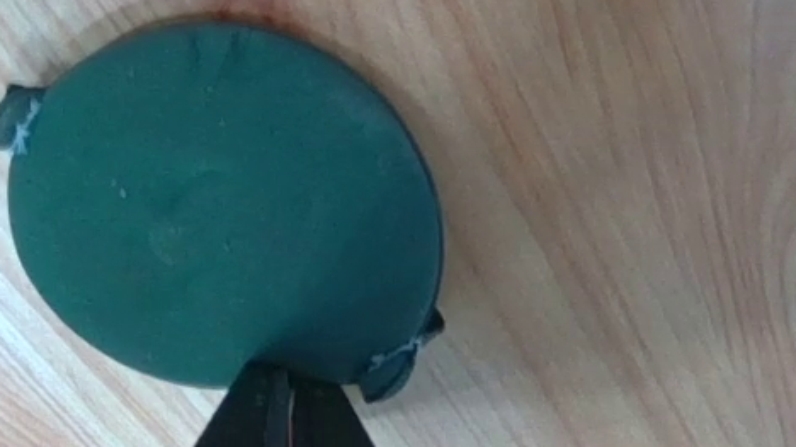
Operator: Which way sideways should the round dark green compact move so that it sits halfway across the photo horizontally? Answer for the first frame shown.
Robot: Right
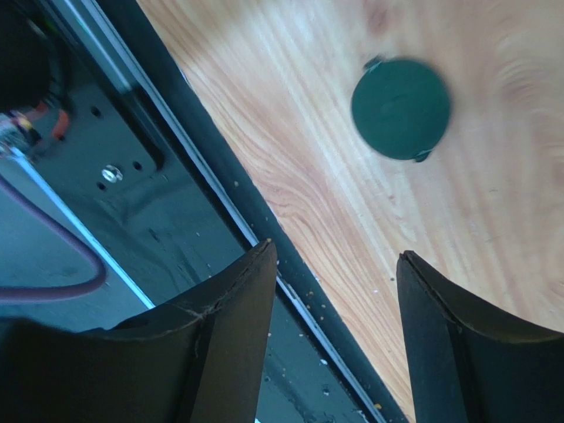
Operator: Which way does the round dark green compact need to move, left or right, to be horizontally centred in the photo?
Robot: Left
